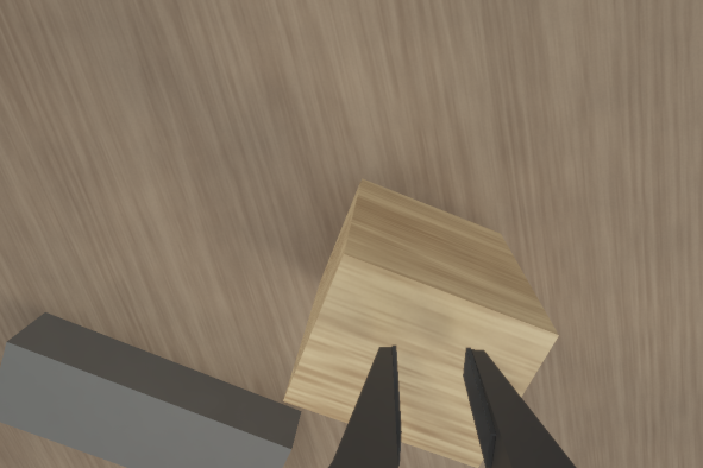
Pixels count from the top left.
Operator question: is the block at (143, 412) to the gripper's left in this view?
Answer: yep
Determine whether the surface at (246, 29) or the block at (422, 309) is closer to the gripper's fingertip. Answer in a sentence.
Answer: That would be the block at (422, 309).
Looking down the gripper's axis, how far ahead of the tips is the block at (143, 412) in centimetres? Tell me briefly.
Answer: About 7.0 centimeters, forward only.
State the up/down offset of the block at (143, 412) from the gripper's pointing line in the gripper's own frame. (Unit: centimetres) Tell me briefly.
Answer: Just 7.9 centimeters down.
